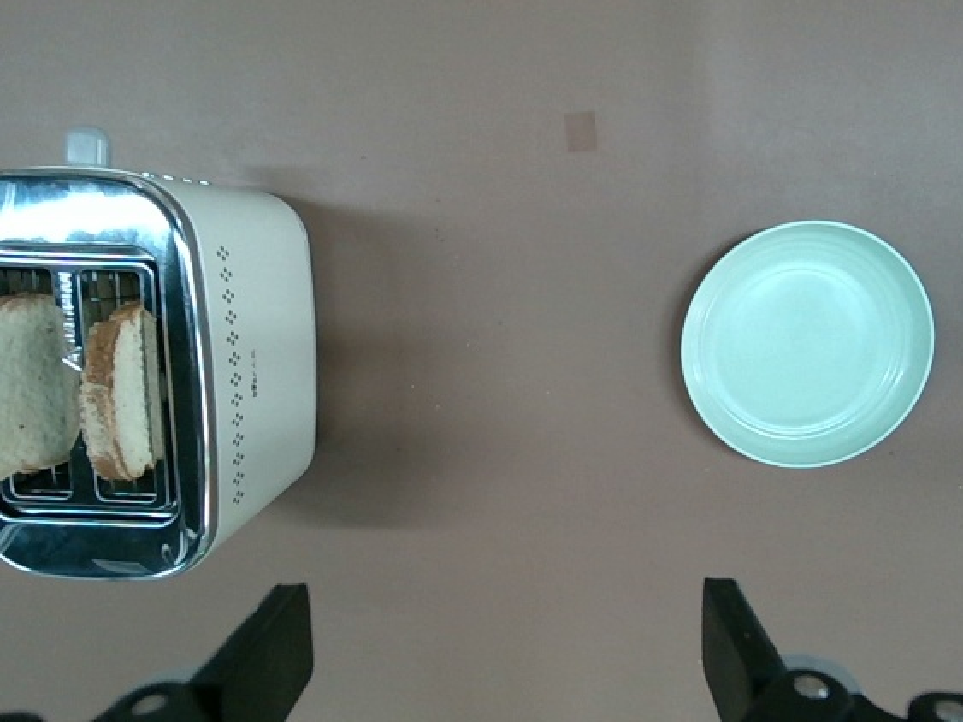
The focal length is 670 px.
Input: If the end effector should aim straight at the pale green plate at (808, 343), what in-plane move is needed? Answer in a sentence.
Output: The sideways and vertical offset from the gripper's axis to the pale green plate is 8.5 inches right and 1.3 inches up.
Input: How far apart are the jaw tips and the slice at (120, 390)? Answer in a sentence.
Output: The gap from the gripper tips to the slice at (120, 390) is around 11.5 inches.
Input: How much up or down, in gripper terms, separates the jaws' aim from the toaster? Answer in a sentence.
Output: In the end effector frame, the vertical misalignment between the approach axis and the toaster is 4.1 inches up.
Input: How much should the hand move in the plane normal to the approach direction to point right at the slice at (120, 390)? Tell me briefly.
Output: Move 8.7 inches left and 0.9 inches up.
